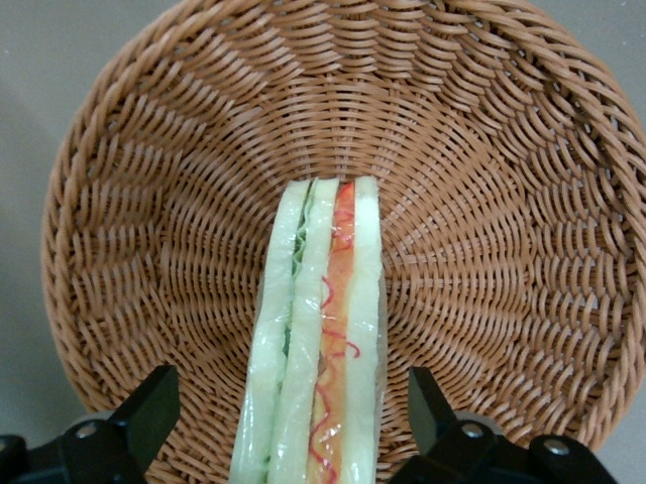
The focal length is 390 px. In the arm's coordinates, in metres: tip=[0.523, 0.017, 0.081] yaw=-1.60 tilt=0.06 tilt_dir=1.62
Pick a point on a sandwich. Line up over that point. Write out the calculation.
Sandwich: pixel (318, 333)
Going straight down, the gripper lands at: (296, 372)
Offset right in the picture ≈ 0.010 m
Offset up in the picture ≈ 0.020 m
Picture right, in the arm's axes = (cos(yaw), sin(yaw)) = (cos(-1.60), sin(-1.60)) = (-0.029, -1.000)
Picture up, in the arm's axes = (-sin(yaw), cos(yaw)) = (1.000, -0.029)
Move = offset right × picture right + offset up × picture up = 0.010 × (-0.029, -1.000) + 0.020 × (1.000, -0.029) = (0.020, -0.011) m
New position = tip + move = (0.523, 0.017) + (0.020, -0.011) = (0.543, 0.006) m
Distance to move = √(0.020² + (-0.011)²) = 0.023 m
Lined up already (within 0.02 m)? 0.023 ≥ 0.02, so no
